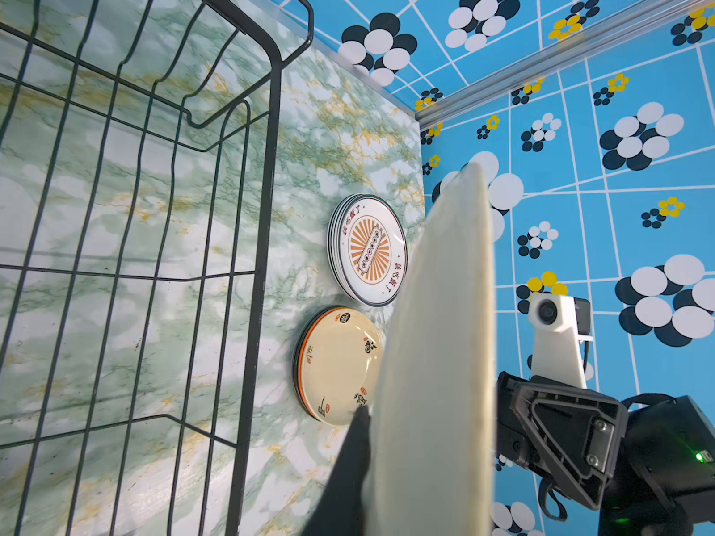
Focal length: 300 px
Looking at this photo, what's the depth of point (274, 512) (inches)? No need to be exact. Maybe 16 in.
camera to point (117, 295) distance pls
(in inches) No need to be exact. Estimated at 12 in.
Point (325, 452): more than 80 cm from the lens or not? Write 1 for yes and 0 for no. 0
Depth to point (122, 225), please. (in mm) About 307 mm.
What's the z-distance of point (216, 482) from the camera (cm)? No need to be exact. It's roughly 35 cm from the lens.
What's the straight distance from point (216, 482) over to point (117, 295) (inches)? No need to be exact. Estimated: 8 in.
